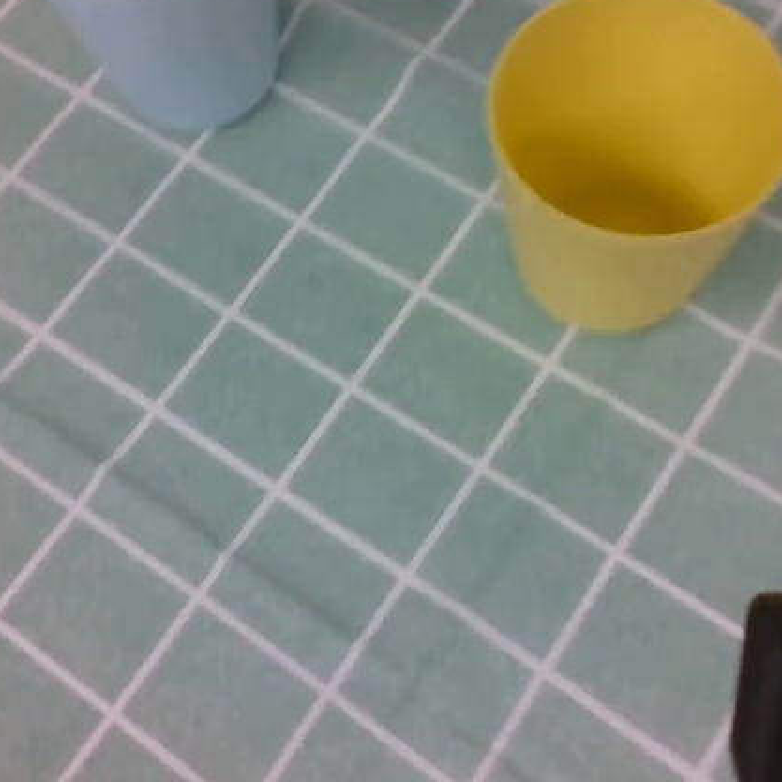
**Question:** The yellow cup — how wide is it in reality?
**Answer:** The physical width of the yellow cup comes out to 3 in.

